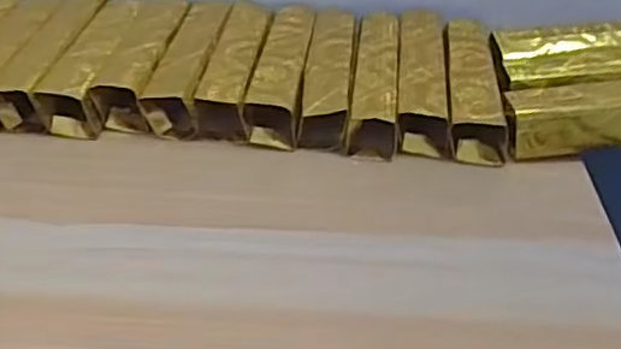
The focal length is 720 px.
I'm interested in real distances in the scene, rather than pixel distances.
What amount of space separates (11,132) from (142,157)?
0.256 ft

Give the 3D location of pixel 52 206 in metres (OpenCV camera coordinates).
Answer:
(-0.141, 0.017, 0.394)

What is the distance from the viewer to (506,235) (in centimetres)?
36.5

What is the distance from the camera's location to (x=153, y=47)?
0.442 metres

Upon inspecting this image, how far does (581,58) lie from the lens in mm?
441

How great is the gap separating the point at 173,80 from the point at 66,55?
7.4 centimetres

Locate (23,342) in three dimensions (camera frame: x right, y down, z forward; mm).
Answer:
(-120, 70, 301)

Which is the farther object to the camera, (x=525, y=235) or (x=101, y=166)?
(x=101, y=166)

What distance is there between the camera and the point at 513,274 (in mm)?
340

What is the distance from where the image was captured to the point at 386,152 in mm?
405

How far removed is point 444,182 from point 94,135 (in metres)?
0.199

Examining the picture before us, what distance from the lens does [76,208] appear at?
393 millimetres

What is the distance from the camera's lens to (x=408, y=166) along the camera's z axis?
405 mm

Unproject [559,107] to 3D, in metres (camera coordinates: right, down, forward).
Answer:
(0.136, -0.037, 0.398)

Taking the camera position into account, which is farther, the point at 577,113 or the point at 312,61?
the point at 312,61

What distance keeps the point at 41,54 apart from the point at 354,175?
0.203 m

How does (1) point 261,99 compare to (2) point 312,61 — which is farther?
(2) point 312,61

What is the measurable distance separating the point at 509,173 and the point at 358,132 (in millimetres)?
87

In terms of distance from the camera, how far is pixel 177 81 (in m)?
0.411

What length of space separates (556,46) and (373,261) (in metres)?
0.208

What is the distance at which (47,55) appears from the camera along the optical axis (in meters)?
0.433
